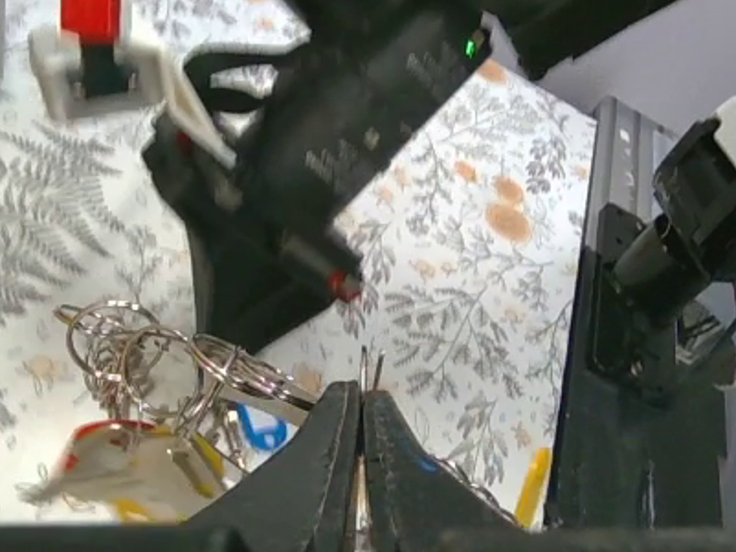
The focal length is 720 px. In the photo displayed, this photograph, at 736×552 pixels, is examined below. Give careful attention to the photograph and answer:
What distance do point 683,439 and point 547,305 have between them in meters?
0.128

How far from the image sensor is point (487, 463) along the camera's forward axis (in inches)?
15.87

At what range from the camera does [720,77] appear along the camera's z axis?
72.9 centimetres

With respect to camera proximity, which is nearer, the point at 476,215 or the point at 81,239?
the point at 81,239

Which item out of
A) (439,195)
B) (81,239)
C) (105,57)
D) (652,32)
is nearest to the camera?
(105,57)

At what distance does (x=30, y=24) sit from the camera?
0.488 meters

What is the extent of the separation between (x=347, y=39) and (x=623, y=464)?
31.5 centimetres

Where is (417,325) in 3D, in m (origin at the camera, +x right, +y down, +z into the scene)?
(0.031, 0.031, 0.451)

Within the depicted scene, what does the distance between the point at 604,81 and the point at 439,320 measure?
0.431m

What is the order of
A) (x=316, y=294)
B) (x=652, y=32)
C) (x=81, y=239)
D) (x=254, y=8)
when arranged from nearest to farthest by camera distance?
(x=316, y=294)
(x=81, y=239)
(x=254, y=8)
(x=652, y=32)

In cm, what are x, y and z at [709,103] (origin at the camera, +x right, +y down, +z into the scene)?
(35.2, -17.7, 74.8)

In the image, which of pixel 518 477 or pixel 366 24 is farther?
pixel 518 477

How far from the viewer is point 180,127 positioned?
27.8cm

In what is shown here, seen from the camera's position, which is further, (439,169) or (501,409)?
(439,169)

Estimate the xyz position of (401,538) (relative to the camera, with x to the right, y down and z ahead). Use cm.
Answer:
(0.3, 2.6, 7.1)

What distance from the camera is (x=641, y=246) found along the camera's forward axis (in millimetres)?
529

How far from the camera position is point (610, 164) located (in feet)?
2.249

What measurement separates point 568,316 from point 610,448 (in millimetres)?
105

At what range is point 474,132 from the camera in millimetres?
624

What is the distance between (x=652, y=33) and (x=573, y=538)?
2.557 feet

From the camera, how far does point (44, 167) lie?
0.414 metres

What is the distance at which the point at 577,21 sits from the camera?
270mm

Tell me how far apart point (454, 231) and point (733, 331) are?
23.8cm
